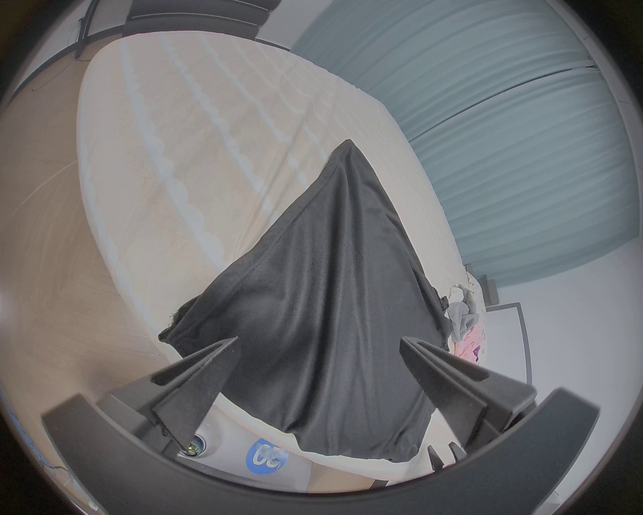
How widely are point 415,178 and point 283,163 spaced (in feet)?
2.376

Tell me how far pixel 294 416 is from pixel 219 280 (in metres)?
0.139

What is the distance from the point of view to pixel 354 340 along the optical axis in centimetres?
19.4

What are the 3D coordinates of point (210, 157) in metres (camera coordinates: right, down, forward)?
(-0.108, -0.097, 0.137)

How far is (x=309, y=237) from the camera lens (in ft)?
0.620

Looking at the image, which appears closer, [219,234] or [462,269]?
[219,234]

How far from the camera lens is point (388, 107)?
110.8 cm

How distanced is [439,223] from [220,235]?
96.1 centimetres

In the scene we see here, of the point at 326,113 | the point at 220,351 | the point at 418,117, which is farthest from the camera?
the point at 418,117

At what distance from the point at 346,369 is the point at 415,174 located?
861mm

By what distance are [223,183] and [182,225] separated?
2.14 inches

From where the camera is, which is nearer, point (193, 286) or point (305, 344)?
point (193, 286)

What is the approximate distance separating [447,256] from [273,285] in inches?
33.44

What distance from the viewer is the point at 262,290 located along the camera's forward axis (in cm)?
14.0

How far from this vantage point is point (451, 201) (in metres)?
1.253

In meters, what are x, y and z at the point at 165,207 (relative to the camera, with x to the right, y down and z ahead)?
(-0.125, -0.040, 0.108)

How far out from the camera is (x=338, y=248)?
214 mm

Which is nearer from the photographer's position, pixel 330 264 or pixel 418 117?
pixel 330 264

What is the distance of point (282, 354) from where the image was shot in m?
0.136

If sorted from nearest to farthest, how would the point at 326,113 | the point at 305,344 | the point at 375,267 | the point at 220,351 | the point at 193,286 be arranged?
the point at 220,351
the point at 193,286
the point at 305,344
the point at 375,267
the point at 326,113

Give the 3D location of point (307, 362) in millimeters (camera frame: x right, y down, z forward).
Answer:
(-13, 99, 148)

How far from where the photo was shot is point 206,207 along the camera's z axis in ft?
0.422

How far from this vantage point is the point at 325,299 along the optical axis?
18.2 centimetres
